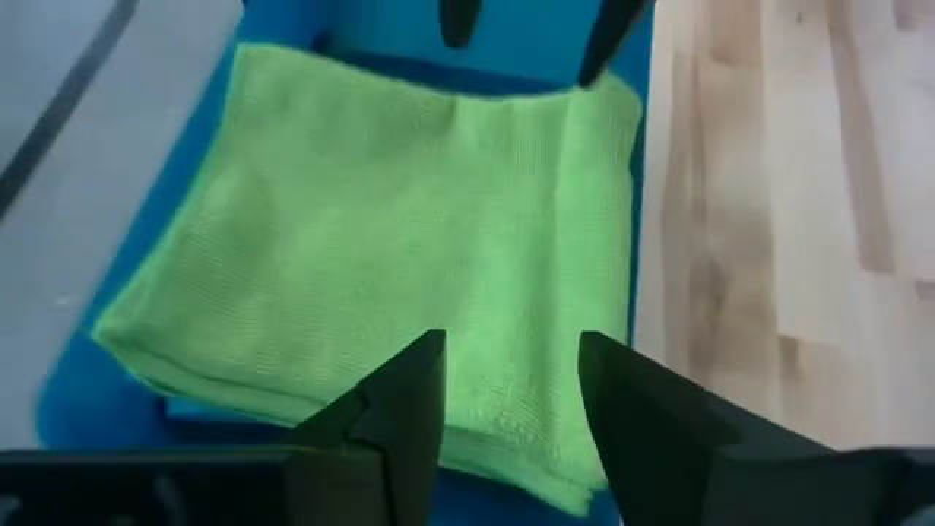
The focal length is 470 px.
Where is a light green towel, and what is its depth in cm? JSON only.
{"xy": [403, 209], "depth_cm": 19.7}
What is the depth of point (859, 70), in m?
0.293
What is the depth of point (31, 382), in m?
0.213
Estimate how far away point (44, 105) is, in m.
0.270
